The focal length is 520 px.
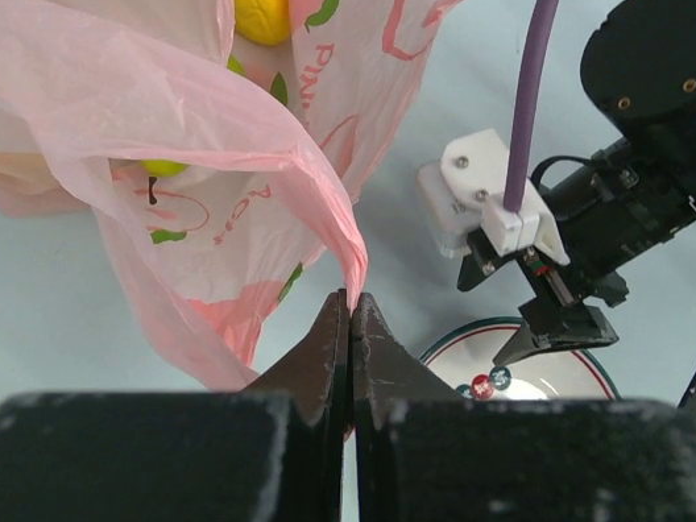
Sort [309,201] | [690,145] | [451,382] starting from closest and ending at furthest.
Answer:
[309,201] → [690,145] → [451,382]

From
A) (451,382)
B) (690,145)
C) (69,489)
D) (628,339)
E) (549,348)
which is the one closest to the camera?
(69,489)

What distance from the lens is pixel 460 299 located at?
0.388 m

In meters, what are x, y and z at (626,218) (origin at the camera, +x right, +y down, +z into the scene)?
(0.140, -0.022, 0.254)

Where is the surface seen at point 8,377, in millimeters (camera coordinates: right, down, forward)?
(-202, 69, 306)

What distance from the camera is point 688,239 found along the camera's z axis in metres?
0.457

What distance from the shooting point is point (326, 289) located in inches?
14.39

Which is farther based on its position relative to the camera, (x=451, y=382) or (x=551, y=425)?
(x=451, y=382)

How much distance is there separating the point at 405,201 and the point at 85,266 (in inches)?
8.95

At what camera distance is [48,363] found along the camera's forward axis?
313 millimetres

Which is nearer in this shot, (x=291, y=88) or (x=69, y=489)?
(x=69, y=489)

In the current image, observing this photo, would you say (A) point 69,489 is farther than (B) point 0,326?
No

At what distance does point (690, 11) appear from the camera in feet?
0.592

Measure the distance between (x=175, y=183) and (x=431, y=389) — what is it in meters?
0.296

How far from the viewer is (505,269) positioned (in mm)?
401

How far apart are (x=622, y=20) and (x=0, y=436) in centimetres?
23.6

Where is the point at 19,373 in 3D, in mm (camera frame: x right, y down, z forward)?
(-197, 67, 308)

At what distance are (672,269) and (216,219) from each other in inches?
15.40

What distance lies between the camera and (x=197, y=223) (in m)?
0.333

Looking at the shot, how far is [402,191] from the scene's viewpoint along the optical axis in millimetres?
394

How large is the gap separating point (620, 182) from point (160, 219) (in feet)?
0.878

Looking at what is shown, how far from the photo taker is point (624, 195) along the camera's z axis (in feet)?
0.830
